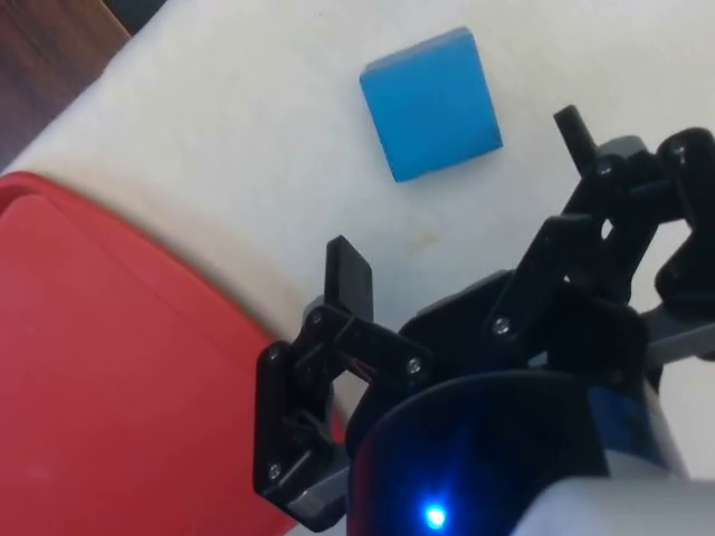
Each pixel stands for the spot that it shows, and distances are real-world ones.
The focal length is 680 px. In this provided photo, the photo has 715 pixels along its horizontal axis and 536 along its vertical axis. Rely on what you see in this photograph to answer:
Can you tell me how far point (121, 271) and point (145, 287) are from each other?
1.6cm

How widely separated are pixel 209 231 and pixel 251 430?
129mm

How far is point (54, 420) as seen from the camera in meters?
0.423

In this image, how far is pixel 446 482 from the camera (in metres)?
0.114

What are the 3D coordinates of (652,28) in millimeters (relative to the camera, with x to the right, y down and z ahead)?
(133, -114, 311)

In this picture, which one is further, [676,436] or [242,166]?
[676,436]

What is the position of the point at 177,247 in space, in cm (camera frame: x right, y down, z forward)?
(-9.9, -1.8, 37.0)

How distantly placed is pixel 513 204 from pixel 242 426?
20.8cm

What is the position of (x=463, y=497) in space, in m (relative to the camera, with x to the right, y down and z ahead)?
(0.017, 0.035, 0.111)

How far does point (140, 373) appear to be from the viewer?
405 mm

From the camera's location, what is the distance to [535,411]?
116mm

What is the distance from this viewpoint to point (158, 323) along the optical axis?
0.390 meters

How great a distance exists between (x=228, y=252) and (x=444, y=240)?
0.117 m

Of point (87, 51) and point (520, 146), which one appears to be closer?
point (520, 146)

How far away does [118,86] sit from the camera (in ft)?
1.118

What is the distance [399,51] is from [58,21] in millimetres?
190

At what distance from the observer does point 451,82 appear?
281 millimetres

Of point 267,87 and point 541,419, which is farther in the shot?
point 267,87

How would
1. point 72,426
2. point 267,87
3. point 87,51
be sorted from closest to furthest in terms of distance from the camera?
point 267,87 → point 87,51 → point 72,426

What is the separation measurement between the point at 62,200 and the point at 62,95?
2.96 inches

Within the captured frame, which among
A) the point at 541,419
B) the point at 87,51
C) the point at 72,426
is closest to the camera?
the point at 541,419

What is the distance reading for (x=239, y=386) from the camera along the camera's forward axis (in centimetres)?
40.4

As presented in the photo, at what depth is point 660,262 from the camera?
0.353 metres
